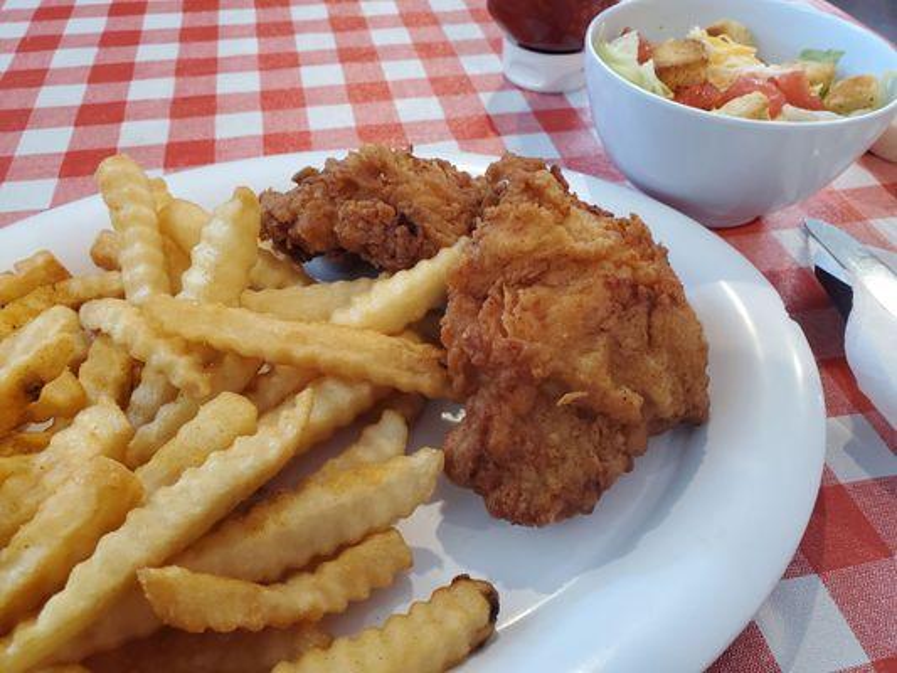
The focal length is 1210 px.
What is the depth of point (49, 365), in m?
0.360
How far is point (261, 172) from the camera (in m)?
0.468
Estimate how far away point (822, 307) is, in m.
0.454
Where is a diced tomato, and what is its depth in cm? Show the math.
Position in the image: (754, 86)
Edges: (726, 90), (785, 100)
Span in the image = √((785 − 726)² + (100 − 90)²) = 60 px
True span ≈ 2.3 cm
Depth = focal length × true span ÷ span in the image = 1210 × 2.3 ÷ 60 = 46.4 cm
